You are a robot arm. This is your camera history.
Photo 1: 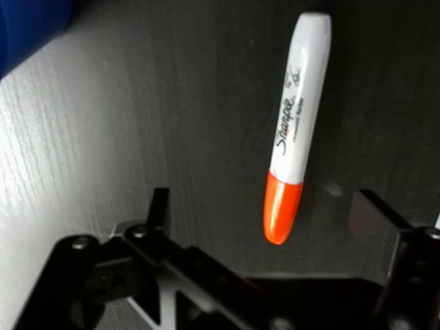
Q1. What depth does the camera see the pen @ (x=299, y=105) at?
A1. 16.9 cm

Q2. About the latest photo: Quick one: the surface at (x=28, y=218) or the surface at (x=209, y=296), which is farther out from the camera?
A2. the surface at (x=28, y=218)

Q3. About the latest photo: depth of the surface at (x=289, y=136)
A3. 17.9 cm

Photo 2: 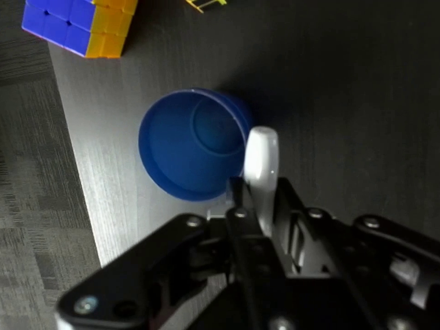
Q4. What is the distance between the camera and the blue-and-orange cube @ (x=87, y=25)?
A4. 24.8 cm

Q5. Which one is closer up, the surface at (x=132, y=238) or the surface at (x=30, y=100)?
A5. the surface at (x=132, y=238)

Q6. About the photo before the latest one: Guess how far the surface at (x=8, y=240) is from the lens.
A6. 27.2 cm

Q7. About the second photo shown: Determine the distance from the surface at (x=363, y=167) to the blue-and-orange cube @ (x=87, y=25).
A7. 24.1 cm

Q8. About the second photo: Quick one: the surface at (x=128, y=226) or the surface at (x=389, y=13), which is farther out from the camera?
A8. the surface at (x=128, y=226)

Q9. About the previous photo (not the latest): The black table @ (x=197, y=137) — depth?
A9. 20.4 cm

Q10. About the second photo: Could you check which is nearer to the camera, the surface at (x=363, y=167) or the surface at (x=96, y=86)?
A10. the surface at (x=363, y=167)

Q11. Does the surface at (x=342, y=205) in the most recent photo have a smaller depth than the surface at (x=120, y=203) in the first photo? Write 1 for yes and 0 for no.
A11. 0

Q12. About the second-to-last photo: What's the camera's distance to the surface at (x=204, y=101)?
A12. 19.1 cm

